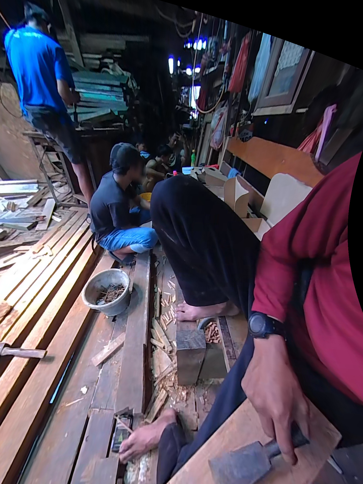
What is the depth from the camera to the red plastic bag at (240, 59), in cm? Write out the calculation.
Opposite edges: (249, 32), (233, 93)
Actual size across the line of sight ≈ 42.0 cm
Size in the image = √((249 - 233)² + (93 - 32)²) = 63 px
Focal length ≈ 160 px
Distance from the camera = focal length · actual size / size in the image = 160 · 42.0 / 63 = 106.7 cm
